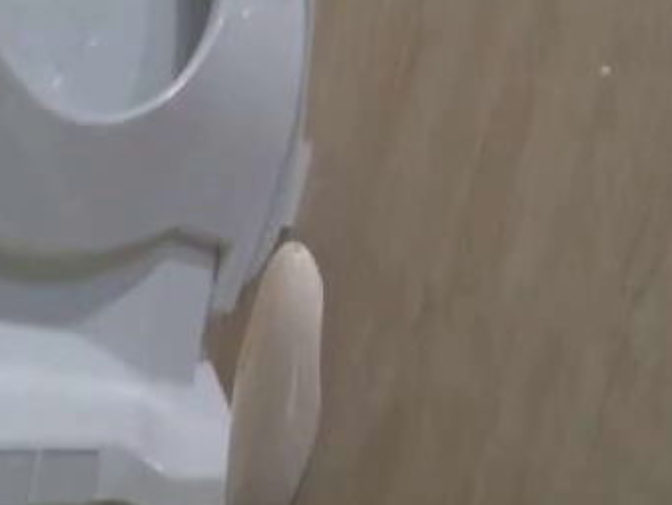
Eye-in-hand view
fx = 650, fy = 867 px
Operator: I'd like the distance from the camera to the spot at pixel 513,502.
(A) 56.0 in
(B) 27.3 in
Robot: B
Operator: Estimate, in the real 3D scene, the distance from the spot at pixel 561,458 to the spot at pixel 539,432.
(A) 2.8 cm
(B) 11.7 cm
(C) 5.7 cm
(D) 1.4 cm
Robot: A
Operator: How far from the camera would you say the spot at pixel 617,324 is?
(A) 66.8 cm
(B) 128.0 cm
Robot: A
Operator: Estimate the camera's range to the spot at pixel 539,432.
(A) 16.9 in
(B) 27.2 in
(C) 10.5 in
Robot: B
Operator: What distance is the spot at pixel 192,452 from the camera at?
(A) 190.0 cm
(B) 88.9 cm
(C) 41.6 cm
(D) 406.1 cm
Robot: C
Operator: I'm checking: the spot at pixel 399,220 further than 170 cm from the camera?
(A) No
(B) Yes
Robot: A
